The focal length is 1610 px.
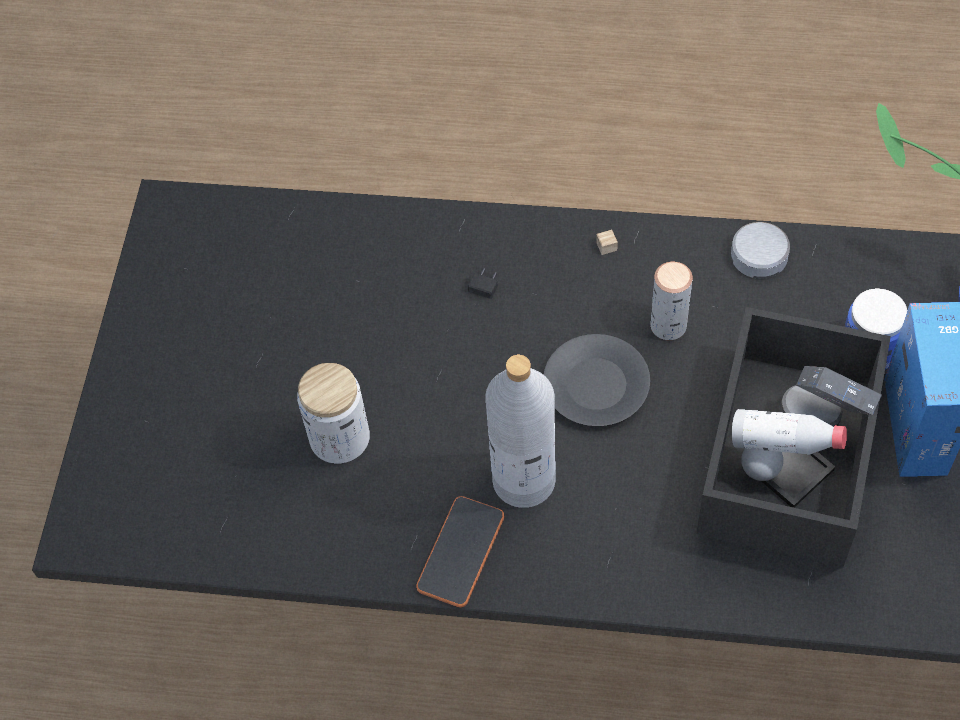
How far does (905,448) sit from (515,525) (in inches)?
21.26

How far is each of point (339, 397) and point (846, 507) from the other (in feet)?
2.31

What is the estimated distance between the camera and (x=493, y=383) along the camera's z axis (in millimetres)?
2036

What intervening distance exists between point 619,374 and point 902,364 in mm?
398

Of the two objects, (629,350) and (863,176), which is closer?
(629,350)

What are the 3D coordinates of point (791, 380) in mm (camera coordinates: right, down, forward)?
(447, 29, 2303)

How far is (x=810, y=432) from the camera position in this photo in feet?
6.92

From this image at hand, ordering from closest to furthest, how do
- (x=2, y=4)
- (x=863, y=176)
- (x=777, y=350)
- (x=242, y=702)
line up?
(x=777, y=350), (x=242, y=702), (x=863, y=176), (x=2, y=4)

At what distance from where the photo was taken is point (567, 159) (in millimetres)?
3324

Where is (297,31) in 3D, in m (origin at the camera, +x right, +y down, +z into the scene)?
(-0.403, -0.725, 3.543)

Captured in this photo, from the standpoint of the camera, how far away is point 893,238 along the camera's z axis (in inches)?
95.48

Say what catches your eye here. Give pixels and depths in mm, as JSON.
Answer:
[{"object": "box", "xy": [838, 390], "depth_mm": 2126}]

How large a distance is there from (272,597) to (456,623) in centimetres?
67.6

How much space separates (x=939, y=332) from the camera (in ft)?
6.90

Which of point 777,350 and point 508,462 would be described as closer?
point 508,462

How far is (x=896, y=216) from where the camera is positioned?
126.46 inches

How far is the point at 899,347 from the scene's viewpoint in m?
2.20

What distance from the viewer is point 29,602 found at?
2.87 m
